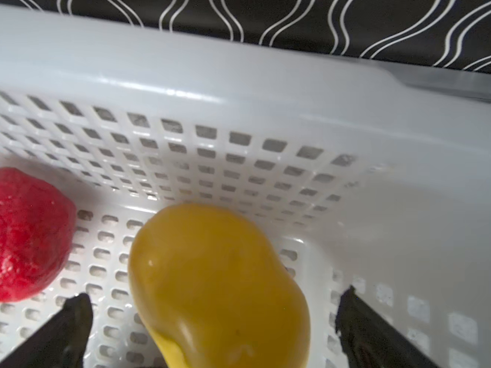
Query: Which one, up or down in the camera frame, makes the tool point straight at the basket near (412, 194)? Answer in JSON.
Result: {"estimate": "up"}
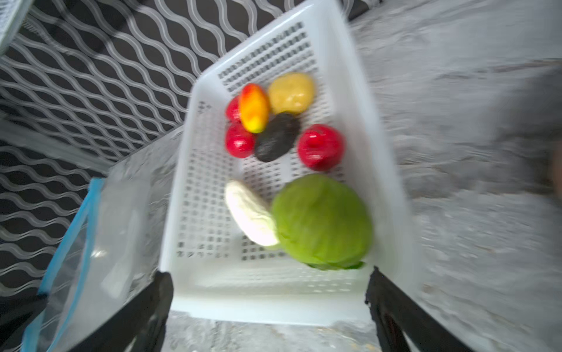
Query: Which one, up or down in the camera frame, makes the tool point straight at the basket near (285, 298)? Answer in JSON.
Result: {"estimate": "down"}
